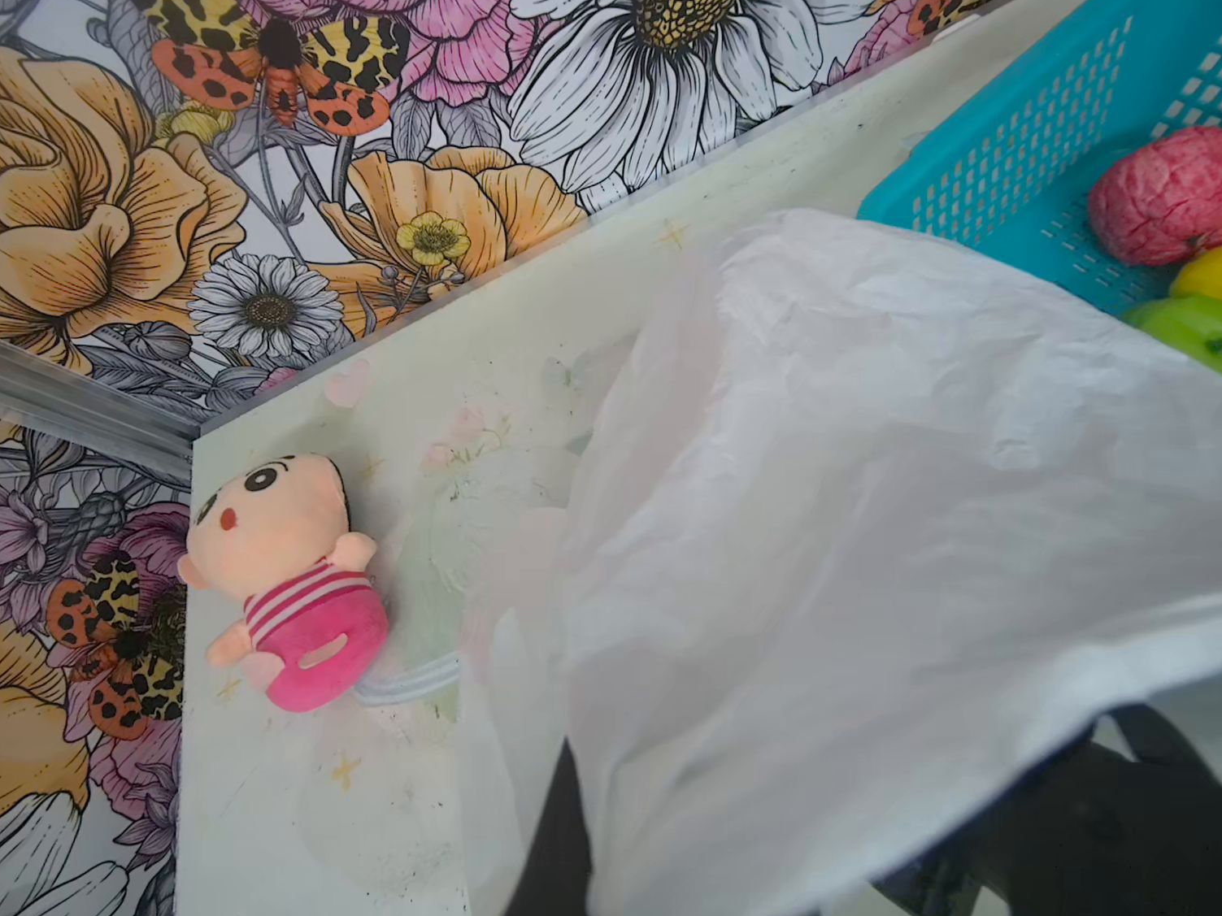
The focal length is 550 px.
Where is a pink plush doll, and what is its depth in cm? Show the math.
Position in the image: (274, 547)
Edges: (248, 472), (325, 702)
Apparent size = sqrt((325 - 248)^2 + (702 - 472)^2) = 243 px
Physical size ≈ 16.5 cm
Distance from the camera = focal length * physical size / apparent size = 550 * 16.5 / 243 = 37.3 cm
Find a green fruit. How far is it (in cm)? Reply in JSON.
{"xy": [1195, 323], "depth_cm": 27.6}
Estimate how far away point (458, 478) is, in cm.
45.7
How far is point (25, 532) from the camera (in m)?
0.441
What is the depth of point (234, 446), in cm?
54.7
